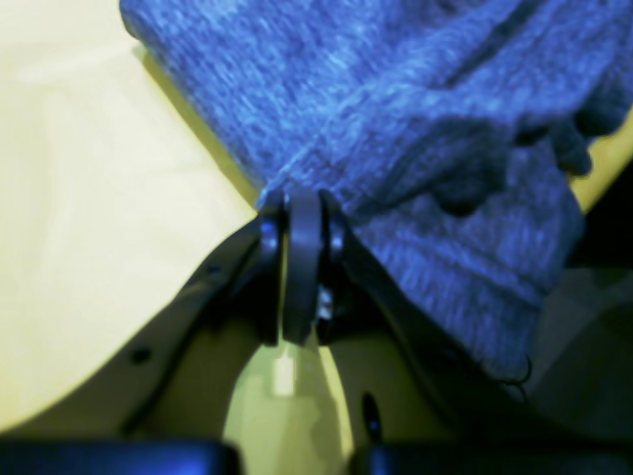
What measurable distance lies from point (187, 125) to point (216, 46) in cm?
3.2

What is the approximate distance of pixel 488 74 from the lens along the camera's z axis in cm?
14.5

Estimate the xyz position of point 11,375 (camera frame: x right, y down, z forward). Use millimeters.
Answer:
(-104, 47, 115)

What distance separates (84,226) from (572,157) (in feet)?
0.67

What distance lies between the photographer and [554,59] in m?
0.15

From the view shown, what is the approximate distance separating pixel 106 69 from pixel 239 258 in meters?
0.10

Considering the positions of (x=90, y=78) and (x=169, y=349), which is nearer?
(x=169, y=349)

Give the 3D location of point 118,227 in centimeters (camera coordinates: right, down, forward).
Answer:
(-7.2, -0.3, 12.8)

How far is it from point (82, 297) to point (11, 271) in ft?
0.08

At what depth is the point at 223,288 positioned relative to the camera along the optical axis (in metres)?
0.08

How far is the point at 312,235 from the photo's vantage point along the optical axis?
9.3 centimetres

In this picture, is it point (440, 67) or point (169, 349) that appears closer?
point (169, 349)

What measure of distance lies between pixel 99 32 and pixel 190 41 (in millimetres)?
45

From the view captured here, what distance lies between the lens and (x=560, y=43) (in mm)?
156

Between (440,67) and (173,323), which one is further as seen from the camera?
(440,67)

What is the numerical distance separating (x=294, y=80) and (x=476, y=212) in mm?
85

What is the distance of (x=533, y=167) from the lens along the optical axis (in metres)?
0.15

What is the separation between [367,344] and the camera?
0.257 feet

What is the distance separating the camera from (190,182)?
13.6 cm

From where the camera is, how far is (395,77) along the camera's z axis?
0.424 feet

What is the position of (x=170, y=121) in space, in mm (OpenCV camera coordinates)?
(-56, -45, 135)
